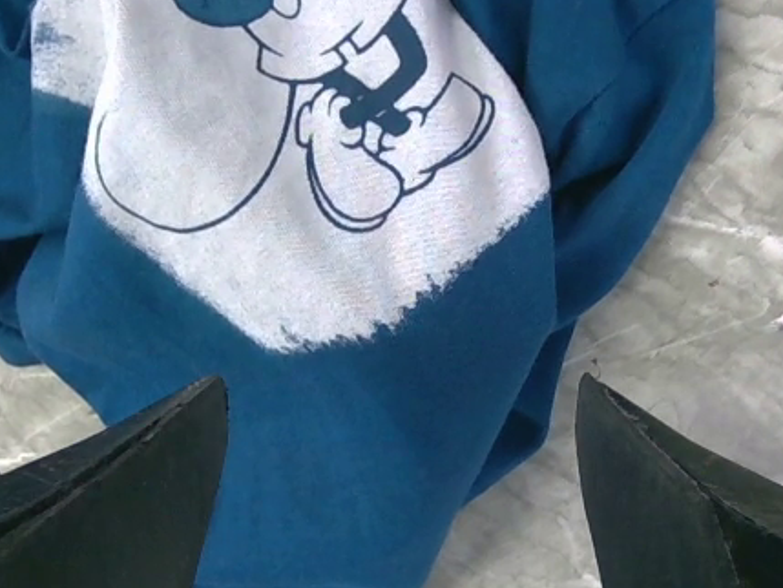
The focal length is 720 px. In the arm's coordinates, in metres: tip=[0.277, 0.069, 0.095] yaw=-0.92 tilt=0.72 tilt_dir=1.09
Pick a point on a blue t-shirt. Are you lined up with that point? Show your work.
Blue t-shirt: pixel (322, 141)
Where the gripper would land if it went straight down: (433, 365)
Offset right in the picture ≈ -0.025 m
Offset up in the picture ≈ 0.052 m
Picture right, in the arm's axes = (cos(yaw), sin(yaw)) = (cos(-0.92), sin(-0.92)) = (0.606, -0.796)
Picture up, in the arm's axes = (-sin(yaw), cos(yaw)) = (0.796, 0.606)
Move = offset right × picture right + offset up × picture up = -0.025 × (0.606, -0.796) + 0.052 × (0.796, 0.606) = (0.026, 0.051) m
Goal = tip + move = (0.277, 0.069) + (0.026, 0.051) = (0.303, 0.120) m
Distance to move = √(0.026² + 0.051²) = 0.057 m
Lined up (within 0.02 m)? 0.057 ≥ 0.02, so no
